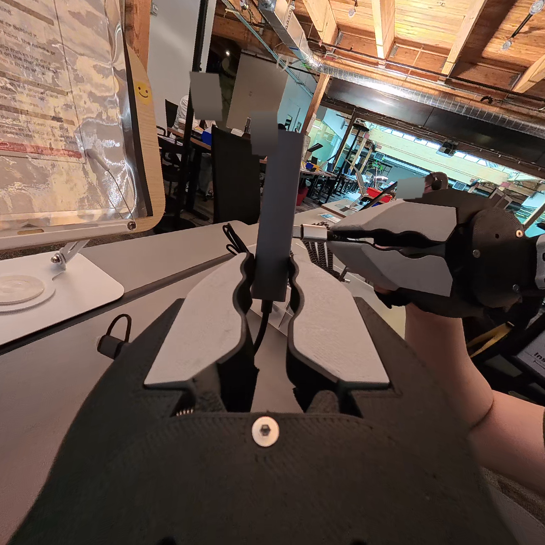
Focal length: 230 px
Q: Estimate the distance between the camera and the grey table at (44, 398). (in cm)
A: 23.6 cm
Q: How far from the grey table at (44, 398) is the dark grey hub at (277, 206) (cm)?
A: 30.9 cm
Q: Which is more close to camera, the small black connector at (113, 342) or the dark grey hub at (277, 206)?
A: the dark grey hub
